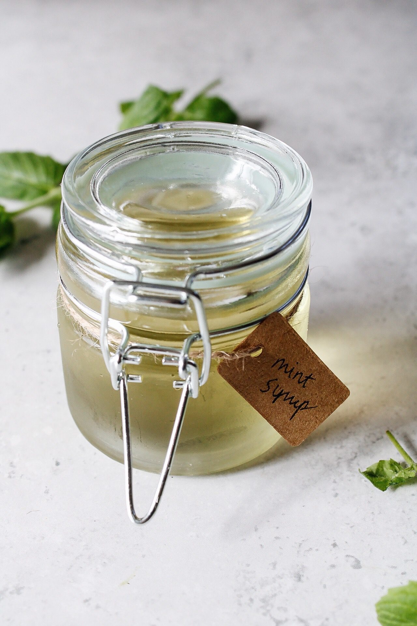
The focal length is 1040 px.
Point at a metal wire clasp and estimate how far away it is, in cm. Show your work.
Position in the image: (169, 359)
Opposite edges: (147, 520), (154, 283)
Apparent span = √((154 - 147)² + (520 - 283)²) = 237 px
Real span ≈ 7.2 cm
Depth = focal length · real span / apparent span = 1040 · 7.2 / 237 = 31.6 cm
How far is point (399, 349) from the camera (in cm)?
41.7
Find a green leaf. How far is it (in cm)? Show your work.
Position in the image: (149, 108)
Opposite edges: (119, 126), (182, 92)
Apparent span = √((182 - 119)² + (126 - 92)²) = 72 px
Real span ≈ 3.5 cm
Depth = focal length · real span / apparent span = 1040 · 3.5 / 72 = 50.6 cm
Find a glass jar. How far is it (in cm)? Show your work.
Position in the image: (179, 245)
Opposite edges: (149, 470), (204, 125)
Apparent span = √((204 - 149)² + (470 - 125)²) = 349 px
Real span ≈ 11.3 cm
Depth = focal length · real span / apparent span = 1040 · 11.3 / 349 = 33.7 cm
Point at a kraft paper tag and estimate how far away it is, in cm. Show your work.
Position in the image: (284, 379)
Opposite edges: (246, 338), (321, 422)
Apparent span = √((321 - 246)² + (422 - 338)²) = 113 px
Real span ≈ 3.6 cm
Depth = focal length · real span / apparent span = 1040 · 3.6 / 113 = 33.1 cm
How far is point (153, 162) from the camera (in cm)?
36.1
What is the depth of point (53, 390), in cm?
40.0
